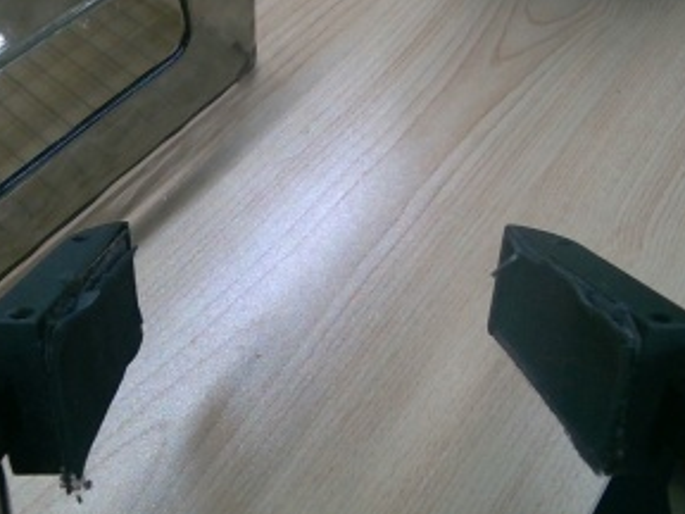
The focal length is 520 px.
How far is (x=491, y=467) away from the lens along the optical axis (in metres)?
0.14

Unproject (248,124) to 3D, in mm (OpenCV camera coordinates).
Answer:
(-34, -47, 183)

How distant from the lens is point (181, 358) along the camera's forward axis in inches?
5.64

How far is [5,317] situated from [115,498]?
8.3 centimetres

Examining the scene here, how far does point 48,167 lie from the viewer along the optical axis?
0.13 metres

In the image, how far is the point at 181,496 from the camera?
12.8 cm

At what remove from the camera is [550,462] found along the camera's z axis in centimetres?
14.3

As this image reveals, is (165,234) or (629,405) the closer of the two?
(629,405)

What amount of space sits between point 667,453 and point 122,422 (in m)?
0.12

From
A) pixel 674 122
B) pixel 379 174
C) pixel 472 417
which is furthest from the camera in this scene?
pixel 674 122

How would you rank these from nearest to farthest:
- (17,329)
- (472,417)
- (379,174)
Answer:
(17,329) → (472,417) → (379,174)

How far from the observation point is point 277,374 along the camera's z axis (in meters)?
0.14

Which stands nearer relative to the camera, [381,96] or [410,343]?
[410,343]

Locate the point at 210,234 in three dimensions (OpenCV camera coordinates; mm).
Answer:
(-43, -7, 162)

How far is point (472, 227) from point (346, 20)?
103 millimetres

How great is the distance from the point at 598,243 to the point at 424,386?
76 mm

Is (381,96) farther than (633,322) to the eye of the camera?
Yes

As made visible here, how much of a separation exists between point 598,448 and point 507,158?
0.411 feet

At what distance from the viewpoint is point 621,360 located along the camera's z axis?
0.246ft

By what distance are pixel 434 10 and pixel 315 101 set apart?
70 mm

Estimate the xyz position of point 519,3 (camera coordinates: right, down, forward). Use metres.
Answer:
(0.073, -0.106, 0.225)

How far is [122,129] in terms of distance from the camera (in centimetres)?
15.0

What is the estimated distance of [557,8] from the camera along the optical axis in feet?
0.74
